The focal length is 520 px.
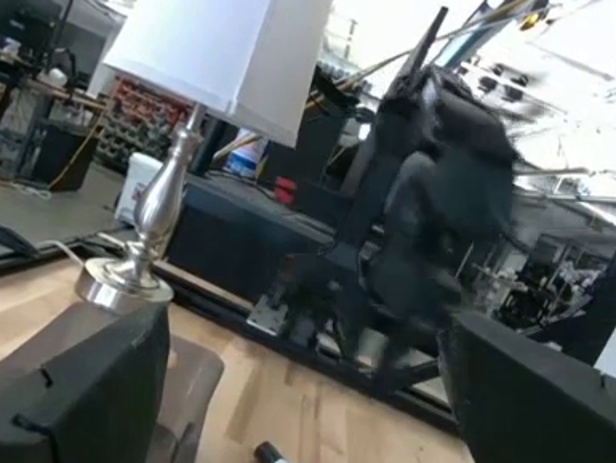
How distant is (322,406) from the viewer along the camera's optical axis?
525 millimetres

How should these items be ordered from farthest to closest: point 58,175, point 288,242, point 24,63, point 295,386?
point 58,175
point 24,63
point 288,242
point 295,386

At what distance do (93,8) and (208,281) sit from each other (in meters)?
3.833

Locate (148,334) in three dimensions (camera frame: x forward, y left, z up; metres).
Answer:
(0.087, 0.028, -0.018)

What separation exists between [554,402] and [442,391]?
641mm

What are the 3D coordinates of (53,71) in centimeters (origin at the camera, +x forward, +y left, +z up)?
(348.8, 178.6, 112.4)

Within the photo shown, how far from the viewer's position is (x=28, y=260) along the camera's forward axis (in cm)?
54.7

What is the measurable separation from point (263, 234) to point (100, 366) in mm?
698

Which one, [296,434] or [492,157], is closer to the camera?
[492,157]

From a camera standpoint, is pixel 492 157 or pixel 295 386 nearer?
pixel 492 157

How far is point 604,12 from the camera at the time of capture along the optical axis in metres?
3.660

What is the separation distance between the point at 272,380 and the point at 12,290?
273mm

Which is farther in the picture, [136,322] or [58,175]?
[58,175]

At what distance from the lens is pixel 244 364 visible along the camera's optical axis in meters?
0.539

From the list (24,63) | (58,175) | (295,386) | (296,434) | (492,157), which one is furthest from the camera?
(58,175)

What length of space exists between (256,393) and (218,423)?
0.074 metres

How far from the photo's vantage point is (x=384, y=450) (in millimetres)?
495

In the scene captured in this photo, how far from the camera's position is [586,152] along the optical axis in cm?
434.1

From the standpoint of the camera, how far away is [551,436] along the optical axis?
0.246 feet

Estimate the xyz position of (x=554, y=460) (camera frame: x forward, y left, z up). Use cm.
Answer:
(7.4, -3.4, -3.2)

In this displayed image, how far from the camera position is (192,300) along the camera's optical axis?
63.4 centimetres

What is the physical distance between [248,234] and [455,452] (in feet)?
1.306

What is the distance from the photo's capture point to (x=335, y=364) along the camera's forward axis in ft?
2.048
